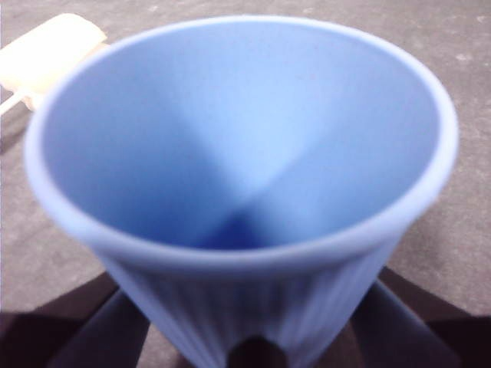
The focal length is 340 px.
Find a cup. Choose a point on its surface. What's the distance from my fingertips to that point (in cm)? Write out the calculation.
Where the fingertips would meet: at (251, 249), depth: about 13.4 cm
Cup: at (242, 164), depth: about 12.1 cm
Ahead = object depth - fingertip depth = 12.1 - 13.4 = -1.3 cm
Right of the fingertips: about -0.3 cm
Down from the fingertips: about -3.2 cm
Distance = sqrt(ahead^2 + right^2 + down^2) = sqrt((-1.3)^2 + (-0.3)^2 + (-3.2)^2) = 3.5 cm
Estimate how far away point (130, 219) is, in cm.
9.8
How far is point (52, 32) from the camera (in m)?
0.236
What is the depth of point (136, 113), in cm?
9.5
